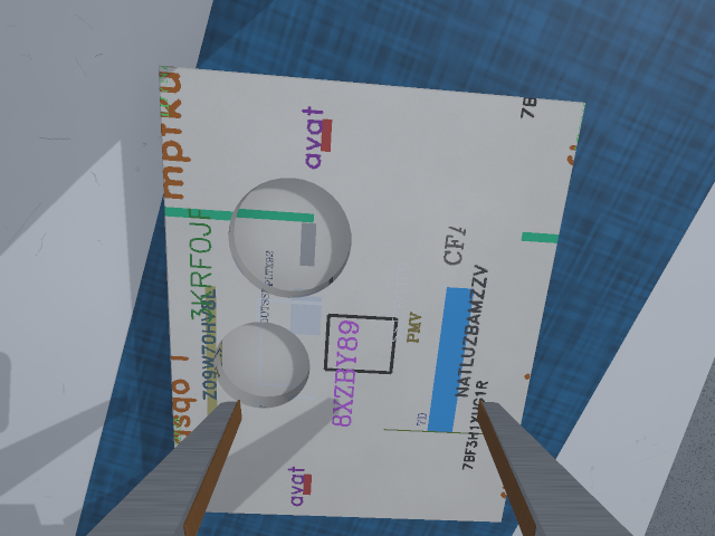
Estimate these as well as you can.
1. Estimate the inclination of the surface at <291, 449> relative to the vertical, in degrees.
Roughly 90°.
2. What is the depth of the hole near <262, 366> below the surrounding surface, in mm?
Roughly 8 millimeters.
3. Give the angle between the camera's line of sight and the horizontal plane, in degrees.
Roughly 75°.
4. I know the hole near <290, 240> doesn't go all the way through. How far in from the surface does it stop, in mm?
Roughly 8 millimeters.
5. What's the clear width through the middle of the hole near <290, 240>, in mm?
Roughly 43 millimeters.
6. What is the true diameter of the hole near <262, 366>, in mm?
Roughly 36 millimeters.
